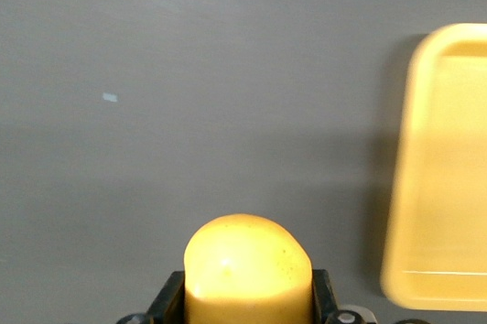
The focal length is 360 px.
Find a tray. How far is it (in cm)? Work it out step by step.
Position in the image: (474, 241)
Edge pixels: (471, 310), (479, 24)
Size in the image = √((479 - 471)² + (310 - 24)²) = 286 px
Physical size ≈ 25.8 cm
Depth = focal length × physical size / size in the image = 360 × 25.8 / 286 = 32.5 cm
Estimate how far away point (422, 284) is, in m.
0.351
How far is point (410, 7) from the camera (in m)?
0.296
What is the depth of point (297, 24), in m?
0.301
